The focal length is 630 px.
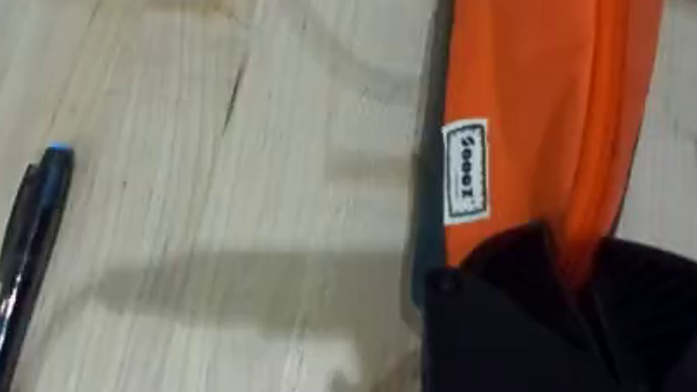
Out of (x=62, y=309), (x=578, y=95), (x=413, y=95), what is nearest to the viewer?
(x=578, y=95)

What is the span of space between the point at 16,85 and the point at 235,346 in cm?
14.2

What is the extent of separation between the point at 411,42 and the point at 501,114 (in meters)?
0.09

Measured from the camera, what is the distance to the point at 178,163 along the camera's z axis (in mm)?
270

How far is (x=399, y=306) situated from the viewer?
0.846 feet

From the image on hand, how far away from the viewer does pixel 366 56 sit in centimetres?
28.3

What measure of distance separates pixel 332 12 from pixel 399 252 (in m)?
0.11

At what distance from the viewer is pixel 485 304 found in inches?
5.36

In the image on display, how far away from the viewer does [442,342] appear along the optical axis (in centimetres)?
12.7

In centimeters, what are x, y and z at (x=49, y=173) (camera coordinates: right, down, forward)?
(-11.7, -0.9, 26.1)

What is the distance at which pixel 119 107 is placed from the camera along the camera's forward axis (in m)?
0.28

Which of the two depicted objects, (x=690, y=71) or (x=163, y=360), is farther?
(x=690, y=71)

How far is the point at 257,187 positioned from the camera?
26.8 cm

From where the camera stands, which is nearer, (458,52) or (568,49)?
(568,49)

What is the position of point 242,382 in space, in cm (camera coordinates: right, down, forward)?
(-4.1, 7.3, 25.0)

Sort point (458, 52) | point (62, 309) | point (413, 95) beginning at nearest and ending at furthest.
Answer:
1. point (458, 52)
2. point (62, 309)
3. point (413, 95)

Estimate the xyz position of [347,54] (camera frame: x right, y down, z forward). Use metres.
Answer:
(0.000, -0.063, 0.283)

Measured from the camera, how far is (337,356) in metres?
0.25

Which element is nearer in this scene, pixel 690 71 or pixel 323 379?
pixel 323 379

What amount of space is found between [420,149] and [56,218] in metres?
0.15

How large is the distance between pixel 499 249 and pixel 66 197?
18.4 centimetres

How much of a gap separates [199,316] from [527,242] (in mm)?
145

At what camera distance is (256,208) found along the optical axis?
26.6 cm
